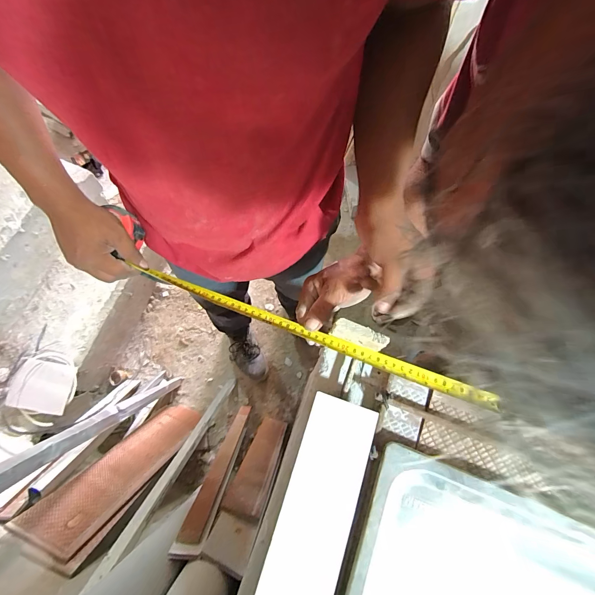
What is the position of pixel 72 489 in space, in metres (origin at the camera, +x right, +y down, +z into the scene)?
(-0.503, 0.428, 0.689)

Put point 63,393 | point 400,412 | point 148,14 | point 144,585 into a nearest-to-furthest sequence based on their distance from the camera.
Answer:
point 148,14 → point 400,412 → point 144,585 → point 63,393

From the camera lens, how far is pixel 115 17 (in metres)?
0.142

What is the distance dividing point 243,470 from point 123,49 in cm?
84.8

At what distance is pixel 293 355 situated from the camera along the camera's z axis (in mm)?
1241

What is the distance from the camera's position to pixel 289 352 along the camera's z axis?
1.243m

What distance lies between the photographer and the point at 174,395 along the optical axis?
1.234 metres

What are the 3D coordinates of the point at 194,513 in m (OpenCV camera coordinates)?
(-0.203, 0.424, 0.613)

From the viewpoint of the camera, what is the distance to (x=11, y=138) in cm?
31.1

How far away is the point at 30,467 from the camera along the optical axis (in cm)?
50.9

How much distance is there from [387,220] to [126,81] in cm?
24.0

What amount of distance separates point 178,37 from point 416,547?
62.0cm

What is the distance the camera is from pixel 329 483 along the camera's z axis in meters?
0.330

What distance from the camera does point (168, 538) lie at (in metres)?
0.558

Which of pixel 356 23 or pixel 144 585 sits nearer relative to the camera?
pixel 356 23

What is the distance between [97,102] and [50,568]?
2.435 feet

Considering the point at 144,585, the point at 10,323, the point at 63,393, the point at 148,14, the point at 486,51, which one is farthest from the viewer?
the point at 10,323

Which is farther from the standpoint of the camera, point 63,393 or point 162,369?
point 162,369

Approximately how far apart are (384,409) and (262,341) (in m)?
0.916

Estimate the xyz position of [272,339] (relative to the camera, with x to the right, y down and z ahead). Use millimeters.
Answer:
(-102, 171, 1264)

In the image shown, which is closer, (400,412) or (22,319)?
(400,412)

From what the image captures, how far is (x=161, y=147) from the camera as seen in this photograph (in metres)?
0.212

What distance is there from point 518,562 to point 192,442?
0.703 meters
